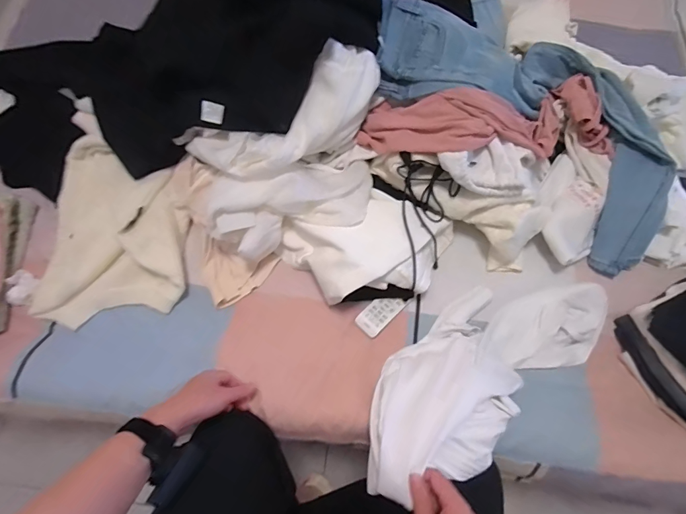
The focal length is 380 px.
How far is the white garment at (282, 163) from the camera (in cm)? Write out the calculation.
Edges: (369, 52), (212, 236)
Physical size: about 39.6 cm
Apparent size = sqrt((369 - 212)^2 + (236 - 52)^2) = 242 px
Depth = focal length * physical size / apparent size = 380 * 39.6 / 242 = 62.2 cm
